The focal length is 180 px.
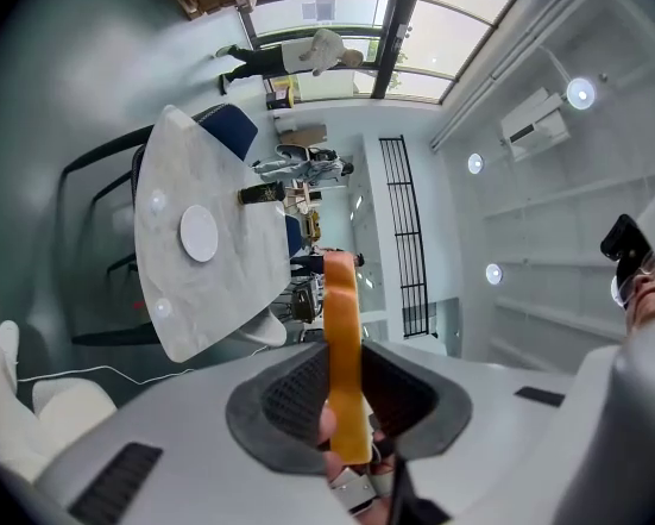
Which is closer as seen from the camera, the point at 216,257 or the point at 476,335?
the point at 216,257

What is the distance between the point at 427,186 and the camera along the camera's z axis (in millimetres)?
4302

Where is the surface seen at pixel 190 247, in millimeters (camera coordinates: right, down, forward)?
(-342, -34, 395)

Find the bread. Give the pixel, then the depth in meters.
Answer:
(341, 327), 0.104 meters

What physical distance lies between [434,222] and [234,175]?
500.2cm

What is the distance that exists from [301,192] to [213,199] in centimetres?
297.3

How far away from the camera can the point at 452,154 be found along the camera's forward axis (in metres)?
4.116

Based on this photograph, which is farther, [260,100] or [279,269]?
[260,100]

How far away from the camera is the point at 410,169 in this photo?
4302 mm

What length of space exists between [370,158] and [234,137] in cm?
460.5

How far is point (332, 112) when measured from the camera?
332.7 centimetres

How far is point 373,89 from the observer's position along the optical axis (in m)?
2.893

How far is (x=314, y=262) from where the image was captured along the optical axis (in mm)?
2793

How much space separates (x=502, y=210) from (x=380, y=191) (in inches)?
131.28

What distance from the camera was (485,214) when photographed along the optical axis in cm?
394.2

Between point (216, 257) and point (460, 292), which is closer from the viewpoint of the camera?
point (216, 257)

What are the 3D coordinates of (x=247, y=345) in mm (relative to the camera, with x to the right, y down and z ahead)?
(-878, 915, 1825)

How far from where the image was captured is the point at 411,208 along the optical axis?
14.240ft
